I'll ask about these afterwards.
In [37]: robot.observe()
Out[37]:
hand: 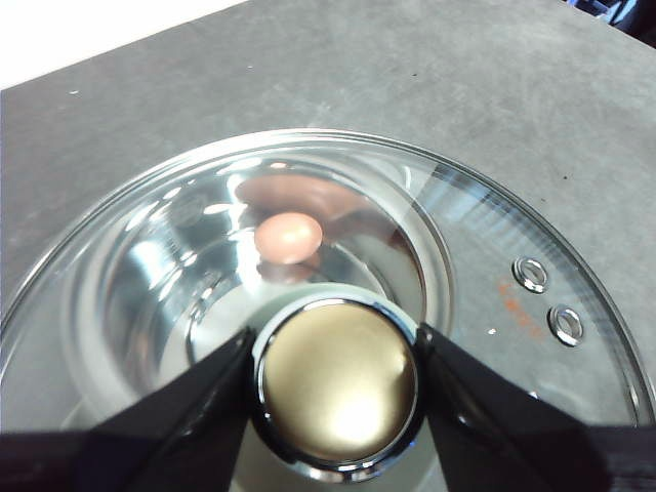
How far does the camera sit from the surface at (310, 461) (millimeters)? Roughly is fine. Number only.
100
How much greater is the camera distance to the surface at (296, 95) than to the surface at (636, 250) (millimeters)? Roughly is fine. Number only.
102
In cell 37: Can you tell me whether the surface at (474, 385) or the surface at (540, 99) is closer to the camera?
surface at (474, 385)
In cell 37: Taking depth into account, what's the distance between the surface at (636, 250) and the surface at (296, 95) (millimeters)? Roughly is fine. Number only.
430
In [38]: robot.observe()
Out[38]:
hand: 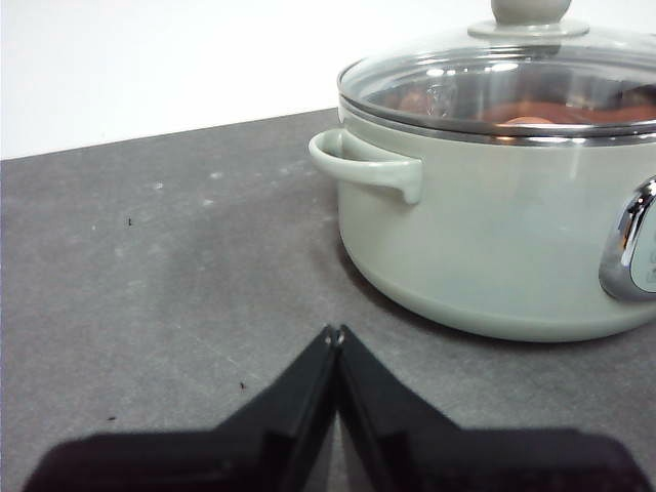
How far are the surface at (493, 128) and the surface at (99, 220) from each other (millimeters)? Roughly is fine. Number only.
405
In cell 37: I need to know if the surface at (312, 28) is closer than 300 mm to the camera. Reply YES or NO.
NO
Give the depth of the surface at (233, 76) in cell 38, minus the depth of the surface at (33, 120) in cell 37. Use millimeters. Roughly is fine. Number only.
162
